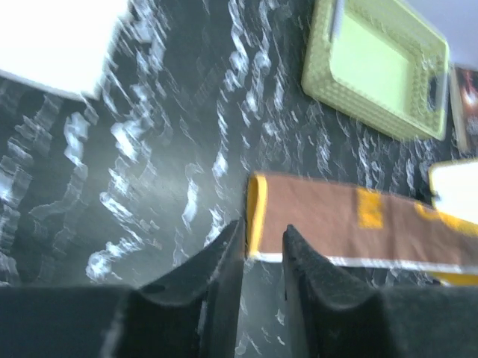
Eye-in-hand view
right shift needed to reach the brown towel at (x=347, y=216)? True or false?
True

If we only count the gripper's forward direction, how far is the brown towel from the fingertips?
Estimated 215 mm.

